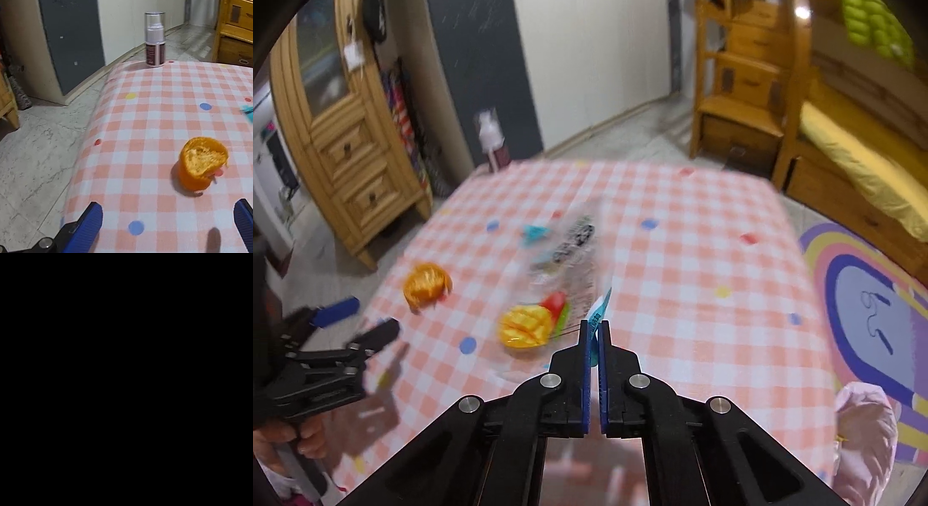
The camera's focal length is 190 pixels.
- ok so the pink checked tablecloth at (168, 95) and pixel (209, 52), which one is further away from the camera in this shot
- Pixel (209, 52)
- ok so the orange peel at (201, 164) and the pump bottle at (155, 40), which one is further away from the camera in this shot
- The pump bottle
- ok so pixel (104, 209) and pixel (134, 160), which one is further away from the camera in this shot
- Pixel (134, 160)
- ok so pixel (119, 119) and pixel (251, 49), which one is further away from the camera in this shot
- Pixel (251, 49)
- ok so pixel (219, 77) and pixel (223, 136), which one is further away from the camera in this shot
- Pixel (219, 77)
